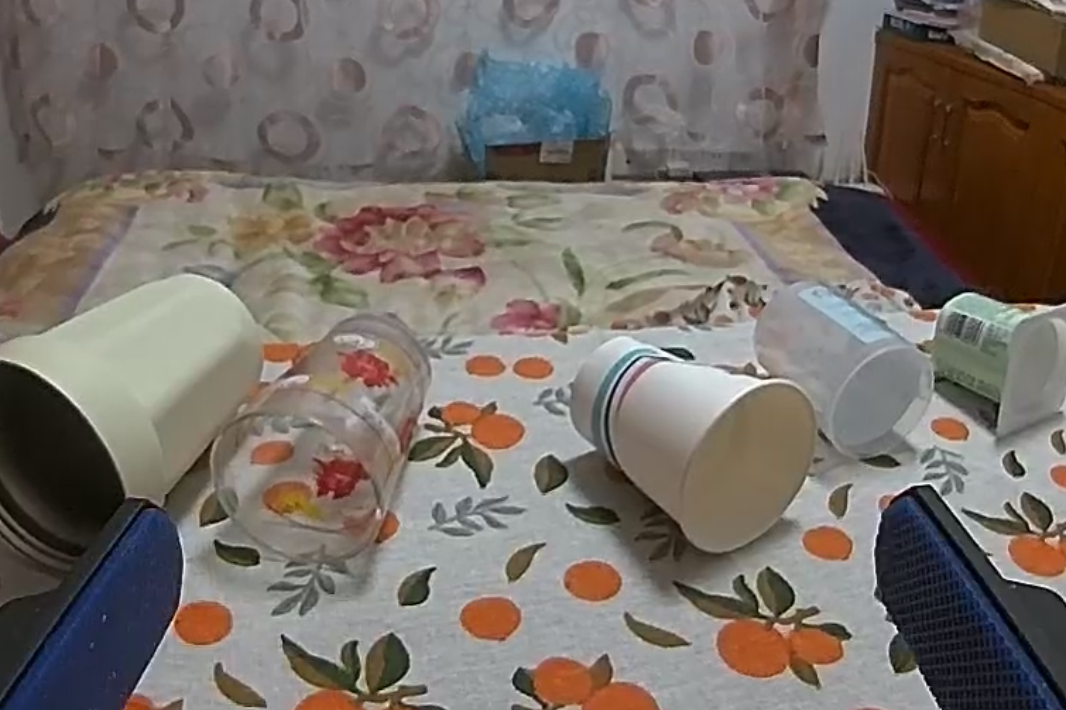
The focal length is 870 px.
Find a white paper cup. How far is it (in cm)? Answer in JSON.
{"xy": [703, 442], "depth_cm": 29.3}
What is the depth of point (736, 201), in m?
1.575
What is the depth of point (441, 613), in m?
0.287
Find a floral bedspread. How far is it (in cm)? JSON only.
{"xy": [421, 244], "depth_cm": 132.7}
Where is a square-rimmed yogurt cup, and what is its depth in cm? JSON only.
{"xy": [1014, 350], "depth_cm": 37.7}
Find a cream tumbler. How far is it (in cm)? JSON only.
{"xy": [110, 414], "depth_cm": 26.5}
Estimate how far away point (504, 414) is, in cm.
41.0
